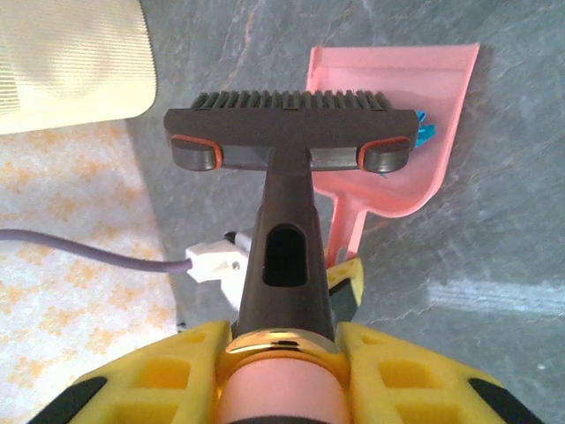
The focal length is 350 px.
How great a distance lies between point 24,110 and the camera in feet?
1.586

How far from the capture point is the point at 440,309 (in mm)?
290

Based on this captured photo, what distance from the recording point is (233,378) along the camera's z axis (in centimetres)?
6.9

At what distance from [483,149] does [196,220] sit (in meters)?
0.465

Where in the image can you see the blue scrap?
[422,131]

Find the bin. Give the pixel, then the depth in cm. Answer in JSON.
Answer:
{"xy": [71, 62], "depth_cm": 49.1}

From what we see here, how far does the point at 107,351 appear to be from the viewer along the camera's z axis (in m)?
0.710

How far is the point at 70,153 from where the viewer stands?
71.2 cm

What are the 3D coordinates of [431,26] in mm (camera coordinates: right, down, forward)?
(104, -130, 244)

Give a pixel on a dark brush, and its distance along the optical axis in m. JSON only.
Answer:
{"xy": [291, 141], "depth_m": 0.173}

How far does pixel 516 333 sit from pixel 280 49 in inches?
12.91

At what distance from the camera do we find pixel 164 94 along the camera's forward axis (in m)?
0.577

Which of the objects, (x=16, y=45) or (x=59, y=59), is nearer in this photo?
(x=16, y=45)

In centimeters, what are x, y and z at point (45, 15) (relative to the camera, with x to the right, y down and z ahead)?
(-32.7, -26.3, 46.5)

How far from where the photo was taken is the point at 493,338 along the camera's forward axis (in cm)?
26.3

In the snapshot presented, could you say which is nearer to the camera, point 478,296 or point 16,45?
point 478,296

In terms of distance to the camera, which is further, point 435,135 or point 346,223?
point 346,223

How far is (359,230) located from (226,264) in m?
0.124

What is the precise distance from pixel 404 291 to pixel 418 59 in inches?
7.70

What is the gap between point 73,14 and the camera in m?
0.489

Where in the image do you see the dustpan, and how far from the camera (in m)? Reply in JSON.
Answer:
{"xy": [424, 81], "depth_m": 0.256}
